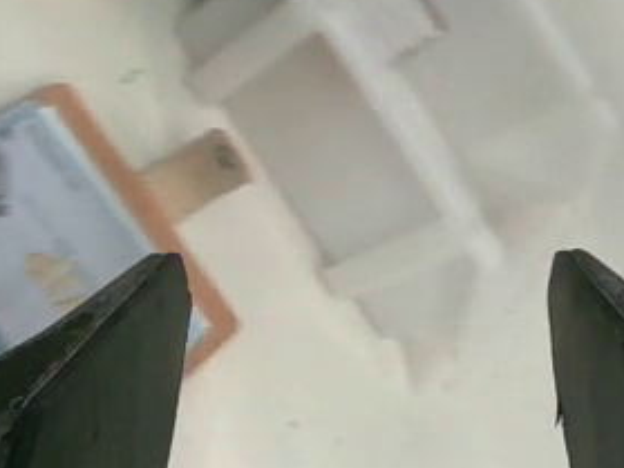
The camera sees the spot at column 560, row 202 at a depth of 42.1 cm.
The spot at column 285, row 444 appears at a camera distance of 34.6 cm.
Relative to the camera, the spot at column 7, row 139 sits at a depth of 30.2 cm.
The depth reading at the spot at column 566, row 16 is 54.4 cm.
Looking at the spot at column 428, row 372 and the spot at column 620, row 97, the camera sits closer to the spot at column 428, row 372.
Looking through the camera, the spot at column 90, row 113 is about 33.6 cm away.
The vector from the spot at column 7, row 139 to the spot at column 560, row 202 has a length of 23.5 cm.
